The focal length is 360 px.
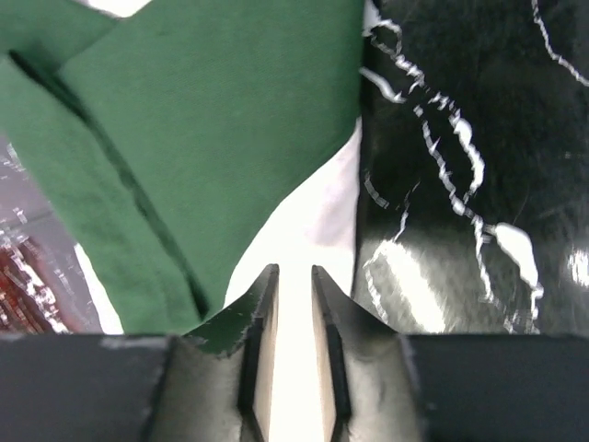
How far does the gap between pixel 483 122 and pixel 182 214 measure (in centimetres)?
16.1

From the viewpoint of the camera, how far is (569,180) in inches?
4.43

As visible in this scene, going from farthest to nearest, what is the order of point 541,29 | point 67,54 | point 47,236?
1. point 47,236
2. point 67,54
3. point 541,29

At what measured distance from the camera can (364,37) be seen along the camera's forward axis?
0.124 meters

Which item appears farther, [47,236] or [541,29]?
[47,236]

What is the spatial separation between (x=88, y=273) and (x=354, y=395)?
0.315 m

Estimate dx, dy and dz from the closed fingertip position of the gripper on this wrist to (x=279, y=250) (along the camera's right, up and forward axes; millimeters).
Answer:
(-7, 8, 13)

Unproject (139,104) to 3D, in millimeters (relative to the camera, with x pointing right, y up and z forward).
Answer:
(-84, 64, 190)

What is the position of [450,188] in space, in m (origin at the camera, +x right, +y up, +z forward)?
(0.056, 0.013, 0.131)

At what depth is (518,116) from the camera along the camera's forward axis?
11.2 centimetres

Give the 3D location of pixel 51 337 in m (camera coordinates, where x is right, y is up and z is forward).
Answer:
(-0.024, -0.011, 0.035)

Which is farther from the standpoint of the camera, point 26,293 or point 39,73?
point 26,293

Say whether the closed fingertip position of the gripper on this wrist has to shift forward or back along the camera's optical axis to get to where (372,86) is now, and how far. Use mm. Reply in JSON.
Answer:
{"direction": "back", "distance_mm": 20}

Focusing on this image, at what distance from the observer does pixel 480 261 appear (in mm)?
137

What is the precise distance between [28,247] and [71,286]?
0.063 meters

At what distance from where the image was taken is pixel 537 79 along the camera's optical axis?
0.106m

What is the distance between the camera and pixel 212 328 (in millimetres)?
82

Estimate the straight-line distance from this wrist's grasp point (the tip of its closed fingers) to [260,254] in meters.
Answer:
0.026

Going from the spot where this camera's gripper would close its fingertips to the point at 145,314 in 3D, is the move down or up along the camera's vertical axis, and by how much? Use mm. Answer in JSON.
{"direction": "down", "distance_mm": 42}

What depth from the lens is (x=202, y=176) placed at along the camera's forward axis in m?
0.189

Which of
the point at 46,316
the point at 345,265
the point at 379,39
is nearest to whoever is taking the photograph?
the point at 379,39

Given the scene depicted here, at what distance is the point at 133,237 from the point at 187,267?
3.9 cm

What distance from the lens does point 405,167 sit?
0.136 m

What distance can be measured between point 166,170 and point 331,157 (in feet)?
0.344

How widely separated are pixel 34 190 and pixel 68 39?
14.9cm

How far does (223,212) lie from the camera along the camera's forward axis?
0.635ft
